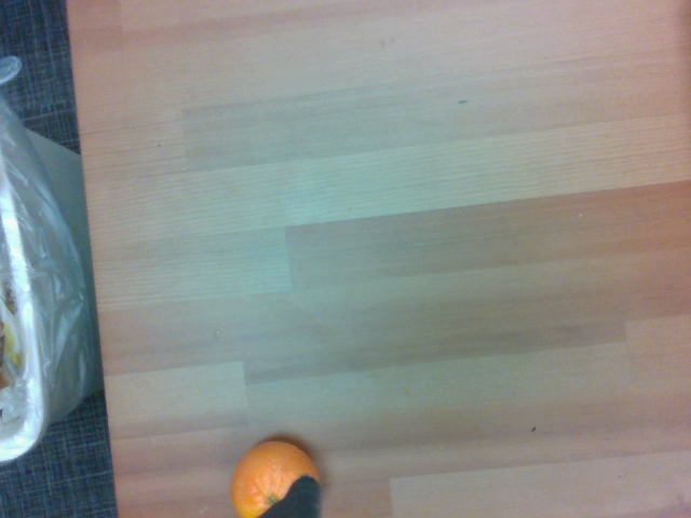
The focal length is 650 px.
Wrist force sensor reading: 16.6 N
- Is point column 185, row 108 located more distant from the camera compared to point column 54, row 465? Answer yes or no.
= No.
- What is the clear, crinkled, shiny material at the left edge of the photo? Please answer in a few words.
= A transparent plastic bag.
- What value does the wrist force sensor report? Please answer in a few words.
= 16.6 N
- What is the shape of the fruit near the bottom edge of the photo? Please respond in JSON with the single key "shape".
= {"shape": "round"}
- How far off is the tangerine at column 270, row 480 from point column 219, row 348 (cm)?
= 8.3
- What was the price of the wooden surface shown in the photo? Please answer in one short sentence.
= The price of the wooden surface cannot be determined from the photo.
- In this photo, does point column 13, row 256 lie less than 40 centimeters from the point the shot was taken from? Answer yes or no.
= No.
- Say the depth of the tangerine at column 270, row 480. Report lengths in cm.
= 36.3
